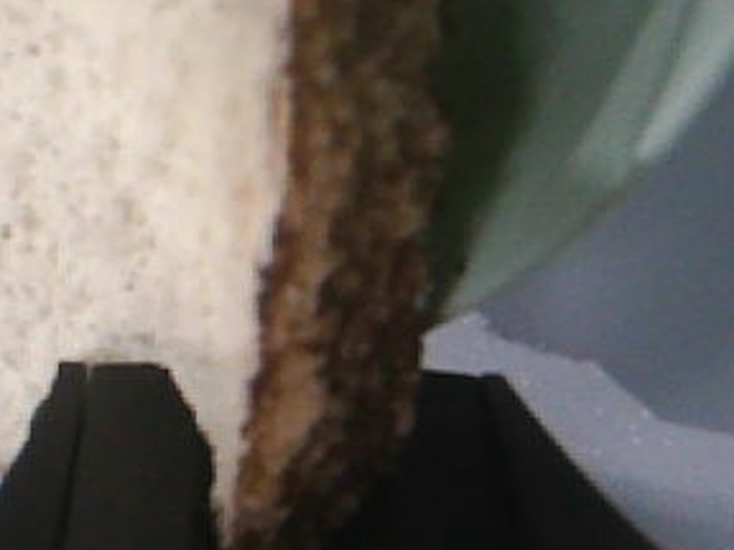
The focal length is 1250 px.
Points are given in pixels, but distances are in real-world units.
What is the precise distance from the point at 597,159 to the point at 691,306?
2.6 centimetres

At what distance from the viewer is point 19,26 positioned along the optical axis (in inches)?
3.94

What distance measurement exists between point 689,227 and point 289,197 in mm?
47

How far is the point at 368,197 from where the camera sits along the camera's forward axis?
8.3 cm

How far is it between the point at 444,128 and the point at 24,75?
0.04 meters

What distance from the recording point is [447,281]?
0.10 meters

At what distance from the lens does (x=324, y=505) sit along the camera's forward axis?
93mm

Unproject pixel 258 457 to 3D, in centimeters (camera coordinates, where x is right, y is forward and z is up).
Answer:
(-0.8, 9.0, -1.3)

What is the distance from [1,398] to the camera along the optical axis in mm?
124

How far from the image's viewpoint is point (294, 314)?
0.275 feet

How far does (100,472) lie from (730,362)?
0.06 metres

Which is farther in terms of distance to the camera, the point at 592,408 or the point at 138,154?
the point at 592,408

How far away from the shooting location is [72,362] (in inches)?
4.19

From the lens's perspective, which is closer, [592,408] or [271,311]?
[271,311]

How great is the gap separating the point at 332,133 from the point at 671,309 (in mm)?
51

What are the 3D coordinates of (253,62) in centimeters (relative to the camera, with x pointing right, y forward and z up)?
(-0.7, 8.1, 1.4)

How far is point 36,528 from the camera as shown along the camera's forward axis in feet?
0.29

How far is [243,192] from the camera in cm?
8.6

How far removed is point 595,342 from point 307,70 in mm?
59

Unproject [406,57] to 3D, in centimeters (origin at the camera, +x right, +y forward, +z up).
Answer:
(0.3, 8.0, 1.4)

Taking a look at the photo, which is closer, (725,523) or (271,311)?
(271,311)
